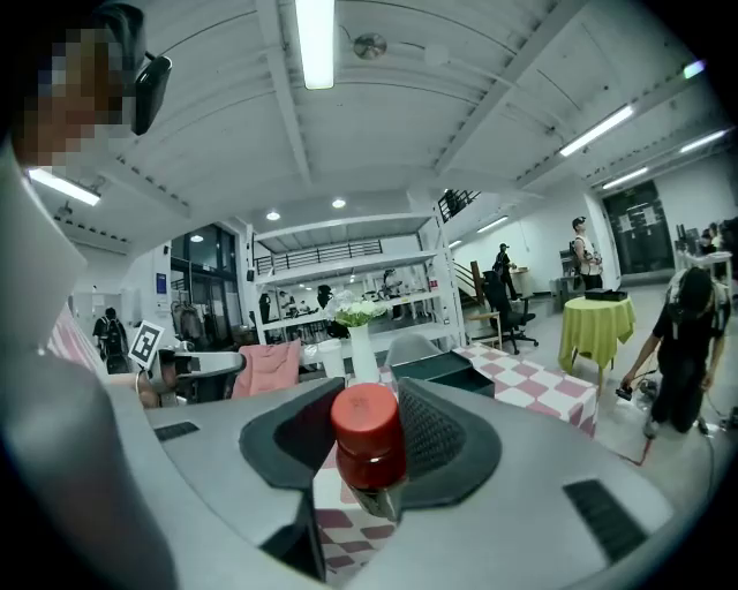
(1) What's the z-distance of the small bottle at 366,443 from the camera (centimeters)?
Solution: About 7.2 cm.
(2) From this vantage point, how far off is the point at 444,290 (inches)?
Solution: The camera is 79.2 in from the point at 444,290.
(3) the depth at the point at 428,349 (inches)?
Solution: It's roughly 43.2 in from the lens.
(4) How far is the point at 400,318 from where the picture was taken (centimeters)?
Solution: The camera is 510.9 cm from the point at 400,318.
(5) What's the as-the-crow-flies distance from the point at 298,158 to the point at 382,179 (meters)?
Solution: The distance is about 1.206 m.
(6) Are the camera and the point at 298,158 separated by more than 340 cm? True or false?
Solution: False
